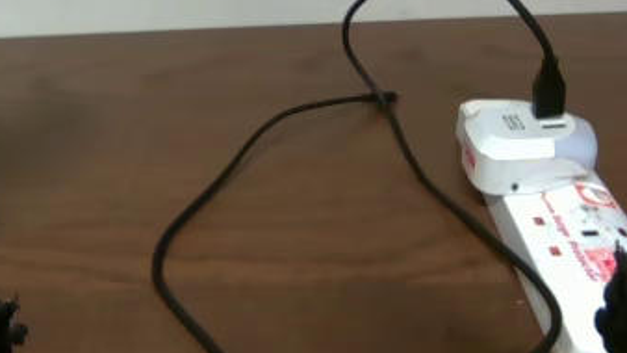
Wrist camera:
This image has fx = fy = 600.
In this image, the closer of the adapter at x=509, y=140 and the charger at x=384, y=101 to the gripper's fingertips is the adapter.
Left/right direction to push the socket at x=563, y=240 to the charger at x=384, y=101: left.
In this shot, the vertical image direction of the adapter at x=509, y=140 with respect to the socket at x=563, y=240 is up.
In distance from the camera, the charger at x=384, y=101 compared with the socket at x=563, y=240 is farther.
